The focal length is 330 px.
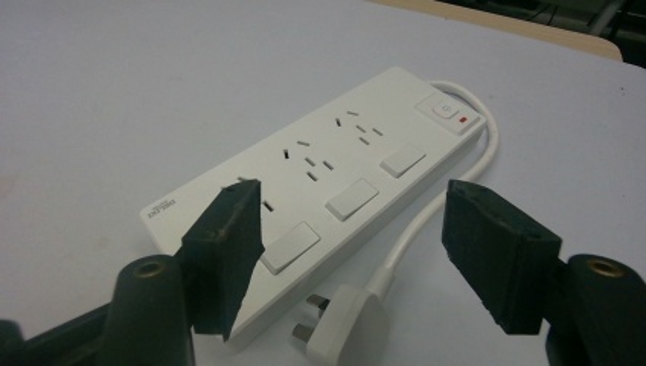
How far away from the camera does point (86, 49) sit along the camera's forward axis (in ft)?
1.01

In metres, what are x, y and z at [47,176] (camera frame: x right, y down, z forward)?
(-0.180, -0.004, 0.216)

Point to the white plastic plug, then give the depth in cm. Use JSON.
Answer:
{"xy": [343, 330], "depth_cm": 13.1}

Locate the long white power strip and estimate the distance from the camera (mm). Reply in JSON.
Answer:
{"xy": [320, 171], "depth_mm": 195}

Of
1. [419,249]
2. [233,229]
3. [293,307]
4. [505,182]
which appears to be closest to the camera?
[233,229]

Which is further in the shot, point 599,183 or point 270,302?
point 599,183

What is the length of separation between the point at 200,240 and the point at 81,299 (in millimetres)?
148

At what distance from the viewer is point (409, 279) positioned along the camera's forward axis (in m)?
0.18

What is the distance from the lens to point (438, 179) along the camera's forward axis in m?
0.23

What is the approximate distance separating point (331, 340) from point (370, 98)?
168 millimetres

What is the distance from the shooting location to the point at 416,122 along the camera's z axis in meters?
0.23

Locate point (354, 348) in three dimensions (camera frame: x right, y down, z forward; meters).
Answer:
(0.013, 0.067, 0.133)

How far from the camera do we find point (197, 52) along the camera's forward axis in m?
0.31

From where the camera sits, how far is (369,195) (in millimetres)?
185

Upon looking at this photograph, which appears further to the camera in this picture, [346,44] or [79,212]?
[346,44]

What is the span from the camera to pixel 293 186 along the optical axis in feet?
0.61

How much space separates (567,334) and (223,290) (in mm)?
67

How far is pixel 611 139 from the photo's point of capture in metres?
0.26

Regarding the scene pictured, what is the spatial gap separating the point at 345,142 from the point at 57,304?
0.585ft
